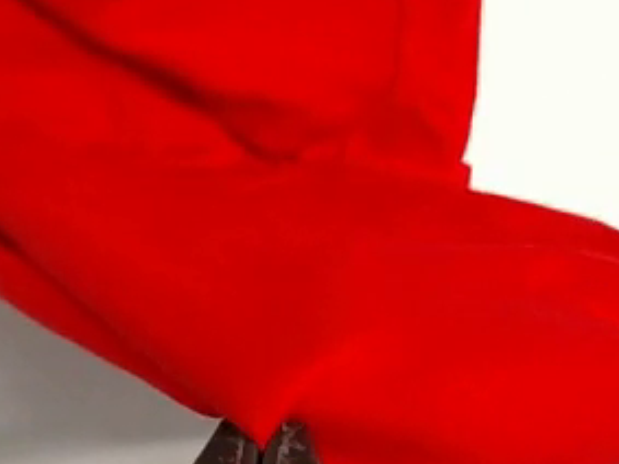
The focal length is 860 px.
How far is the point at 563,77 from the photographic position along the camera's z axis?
1.530ft

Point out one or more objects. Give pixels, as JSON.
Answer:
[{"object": "red cloth", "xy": [272, 204]}]

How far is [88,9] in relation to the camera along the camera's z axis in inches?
11.76

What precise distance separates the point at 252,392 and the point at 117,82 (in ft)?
0.614

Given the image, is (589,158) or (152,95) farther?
(589,158)

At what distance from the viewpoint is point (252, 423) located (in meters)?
0.143

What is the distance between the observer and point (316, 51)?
351mm

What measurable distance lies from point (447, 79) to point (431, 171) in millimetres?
41

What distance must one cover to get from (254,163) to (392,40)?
0.087 metres

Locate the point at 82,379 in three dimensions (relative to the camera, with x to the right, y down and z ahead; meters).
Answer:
(-0.086, 0.056, 0.321)

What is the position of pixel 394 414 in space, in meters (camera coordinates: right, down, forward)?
(0.017, 0.037, 0.170)

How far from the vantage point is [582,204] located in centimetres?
49.1

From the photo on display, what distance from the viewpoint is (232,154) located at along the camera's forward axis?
0.337m

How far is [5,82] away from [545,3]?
281 mm

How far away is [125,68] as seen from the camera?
0.312 meters

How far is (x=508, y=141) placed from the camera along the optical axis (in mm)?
447

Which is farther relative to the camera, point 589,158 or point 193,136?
point 589,158
